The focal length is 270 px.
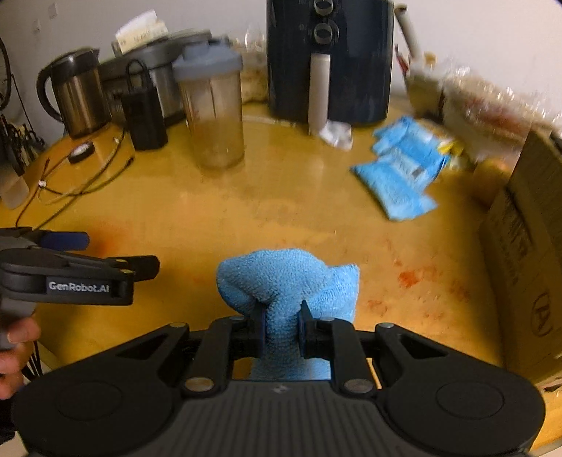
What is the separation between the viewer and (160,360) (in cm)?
6.2

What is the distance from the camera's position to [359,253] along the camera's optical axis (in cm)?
29.2

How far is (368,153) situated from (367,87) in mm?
146

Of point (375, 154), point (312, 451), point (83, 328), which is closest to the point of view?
point (312, 451)

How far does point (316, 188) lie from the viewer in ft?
1.25

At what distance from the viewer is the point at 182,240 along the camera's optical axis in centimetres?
31.3

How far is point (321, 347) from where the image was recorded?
91 millimetres

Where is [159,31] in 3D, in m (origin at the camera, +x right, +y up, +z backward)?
(-0.279, 0.465, -0.465)

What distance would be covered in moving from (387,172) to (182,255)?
11.74 inches

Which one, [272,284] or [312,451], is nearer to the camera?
[312,451]

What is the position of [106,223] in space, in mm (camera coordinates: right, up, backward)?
(-256, 10, -341)

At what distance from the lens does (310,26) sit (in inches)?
15.42

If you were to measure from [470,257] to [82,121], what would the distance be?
0.96m

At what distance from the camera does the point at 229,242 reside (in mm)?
310

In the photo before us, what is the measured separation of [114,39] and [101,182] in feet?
1.22

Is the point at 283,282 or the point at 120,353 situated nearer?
the point at 120,353

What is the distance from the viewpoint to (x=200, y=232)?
322 millimetres

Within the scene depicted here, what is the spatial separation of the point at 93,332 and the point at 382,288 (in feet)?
1.00

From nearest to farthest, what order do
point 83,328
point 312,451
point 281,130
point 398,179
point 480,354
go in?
point 312,451
point 480,354
point 83,328
point 398,179
point 281,130

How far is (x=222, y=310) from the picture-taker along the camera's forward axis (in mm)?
245

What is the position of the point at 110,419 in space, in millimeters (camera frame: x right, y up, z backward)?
(-34, -38, -36)

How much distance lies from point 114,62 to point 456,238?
71.3 centimetres

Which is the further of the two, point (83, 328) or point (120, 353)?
point (83, 328)
